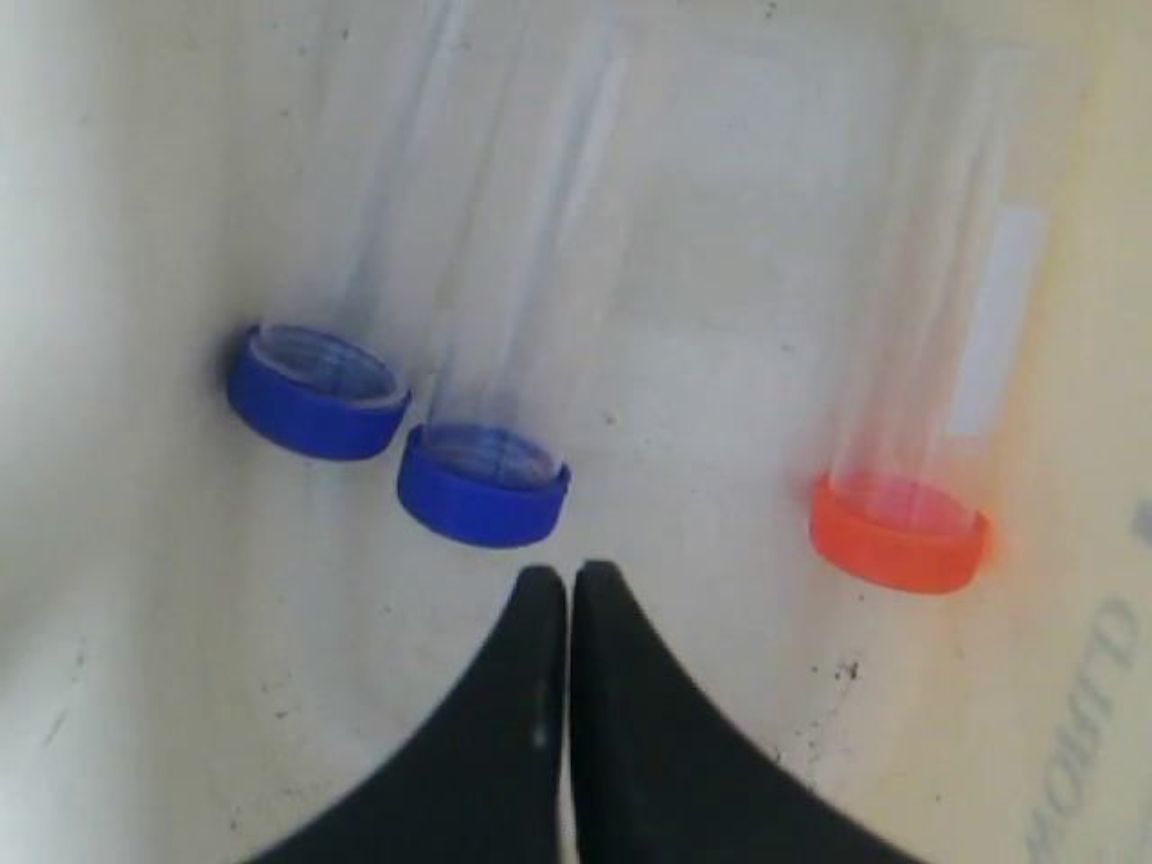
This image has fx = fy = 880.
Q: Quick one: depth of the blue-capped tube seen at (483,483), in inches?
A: 6.6 inches
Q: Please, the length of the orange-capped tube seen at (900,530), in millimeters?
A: 105 millimeters
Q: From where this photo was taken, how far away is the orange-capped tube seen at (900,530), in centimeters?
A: 17.8 centimeters
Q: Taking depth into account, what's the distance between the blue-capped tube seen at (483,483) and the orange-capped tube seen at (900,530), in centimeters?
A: 8.4 centimeters
